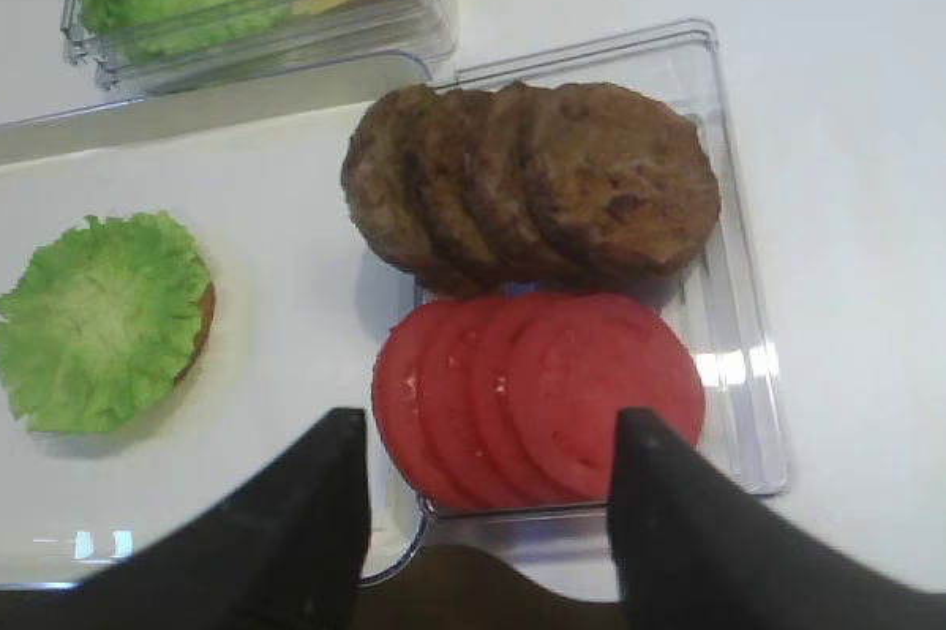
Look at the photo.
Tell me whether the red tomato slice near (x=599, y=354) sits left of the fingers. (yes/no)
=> no
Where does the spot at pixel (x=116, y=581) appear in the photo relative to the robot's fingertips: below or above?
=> The spot at pixel (x=116, y=581) appears below the robot's fingertips in the photo.
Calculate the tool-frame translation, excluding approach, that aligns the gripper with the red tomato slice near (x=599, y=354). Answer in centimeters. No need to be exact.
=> You'd move 4 centimeters to the right and 6 centimeters down.
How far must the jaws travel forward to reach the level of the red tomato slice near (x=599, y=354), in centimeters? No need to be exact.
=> 17 centimeters from the fingertips.
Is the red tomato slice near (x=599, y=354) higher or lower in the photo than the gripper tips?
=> In the photo, the red tomato slice near (x=599, y=354) appears higher than the gripper tips.
